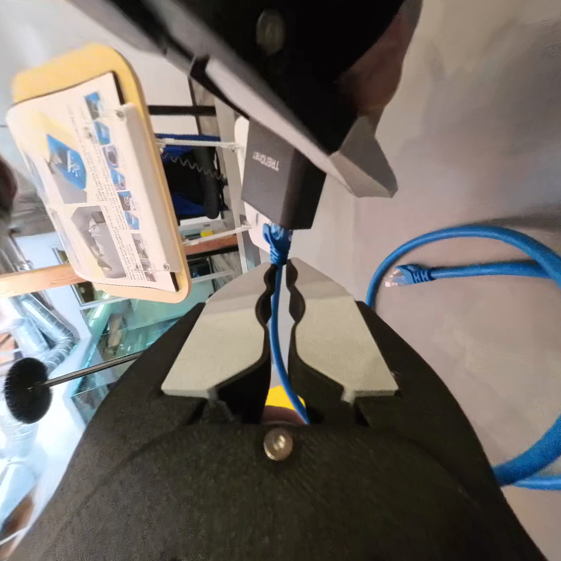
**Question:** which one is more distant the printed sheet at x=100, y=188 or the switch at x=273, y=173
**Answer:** The printed sheet

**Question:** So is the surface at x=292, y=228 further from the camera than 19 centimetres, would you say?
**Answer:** No

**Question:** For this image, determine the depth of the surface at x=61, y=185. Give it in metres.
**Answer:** Around 0.374 metres

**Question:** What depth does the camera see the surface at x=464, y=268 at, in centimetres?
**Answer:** Around 14.0 centimetres

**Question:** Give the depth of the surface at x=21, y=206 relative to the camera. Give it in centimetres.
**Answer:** Around 306.4 centimetres

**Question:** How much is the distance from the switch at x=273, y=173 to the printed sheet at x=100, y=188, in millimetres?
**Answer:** Around 370 millimetres

